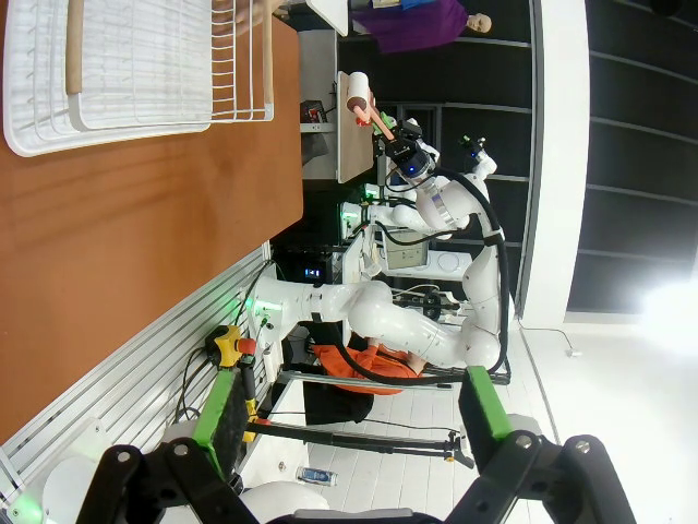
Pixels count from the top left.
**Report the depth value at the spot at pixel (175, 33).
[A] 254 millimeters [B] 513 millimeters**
[B] 513 millimeters

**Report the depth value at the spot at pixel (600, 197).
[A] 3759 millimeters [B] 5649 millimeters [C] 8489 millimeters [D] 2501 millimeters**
[A] 3759 millimeters

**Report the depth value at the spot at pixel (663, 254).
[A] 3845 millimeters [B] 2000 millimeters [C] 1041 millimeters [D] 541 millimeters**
[A] 3845 millimeters

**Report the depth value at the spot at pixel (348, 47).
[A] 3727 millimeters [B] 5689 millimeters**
[A] 3727 millimeters

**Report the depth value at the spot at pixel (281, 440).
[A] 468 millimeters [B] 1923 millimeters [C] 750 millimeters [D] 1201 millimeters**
[D] 1201 millimeters

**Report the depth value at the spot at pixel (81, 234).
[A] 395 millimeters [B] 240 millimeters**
[A] 395 millimeters

